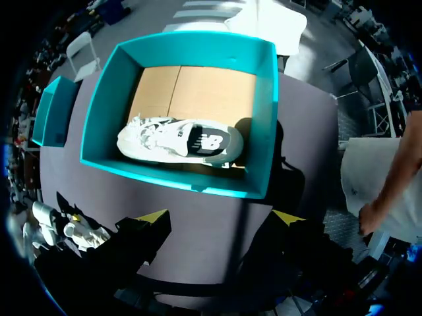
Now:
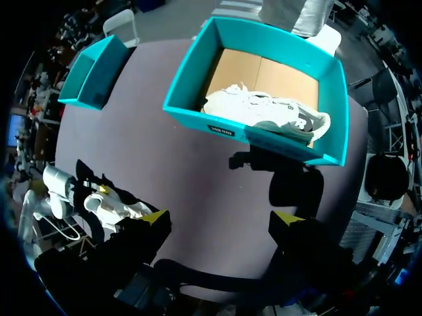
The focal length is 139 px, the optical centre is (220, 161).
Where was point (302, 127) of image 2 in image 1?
[217, 146]
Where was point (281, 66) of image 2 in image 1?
[204, 70]
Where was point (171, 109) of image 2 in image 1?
[85, 162]
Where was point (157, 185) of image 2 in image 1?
[109, 212]
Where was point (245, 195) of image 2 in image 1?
[175, 220]
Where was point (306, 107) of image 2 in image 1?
[215, 123]
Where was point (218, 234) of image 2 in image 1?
[163, 252]
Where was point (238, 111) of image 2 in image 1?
[136, 148]
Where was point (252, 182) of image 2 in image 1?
[178, 207]
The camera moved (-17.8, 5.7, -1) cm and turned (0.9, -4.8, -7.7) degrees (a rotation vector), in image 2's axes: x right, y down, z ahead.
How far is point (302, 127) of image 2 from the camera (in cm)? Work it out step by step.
In image 1: (217, 146)
Lens distortion: too large to triangulate
Depth ≈ 29.1 cm
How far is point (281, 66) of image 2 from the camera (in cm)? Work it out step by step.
In image 1: (204, 70)
Lens distortion: too large to triangulate
Depth ≈ 33.2 cm
